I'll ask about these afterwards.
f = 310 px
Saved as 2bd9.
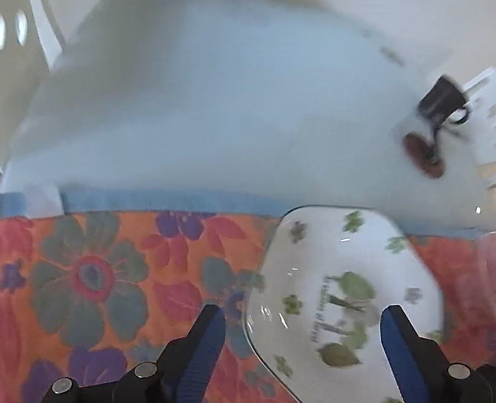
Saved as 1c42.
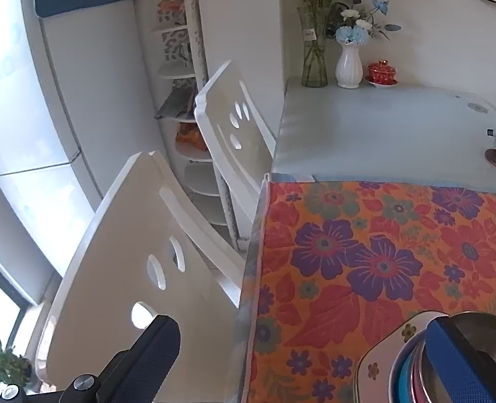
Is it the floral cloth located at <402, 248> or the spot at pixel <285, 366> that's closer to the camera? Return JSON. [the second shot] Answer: {"value": "spot at pixel <285, 366>"}
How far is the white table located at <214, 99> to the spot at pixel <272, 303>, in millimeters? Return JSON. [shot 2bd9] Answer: {"value_mm": 247}
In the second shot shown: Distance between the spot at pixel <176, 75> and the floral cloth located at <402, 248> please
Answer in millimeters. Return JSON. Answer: {"value_mm": 895}
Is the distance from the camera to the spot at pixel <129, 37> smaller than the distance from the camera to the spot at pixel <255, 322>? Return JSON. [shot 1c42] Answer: {"value": false}
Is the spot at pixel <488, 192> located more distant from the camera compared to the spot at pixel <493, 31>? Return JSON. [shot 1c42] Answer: {"value": false}
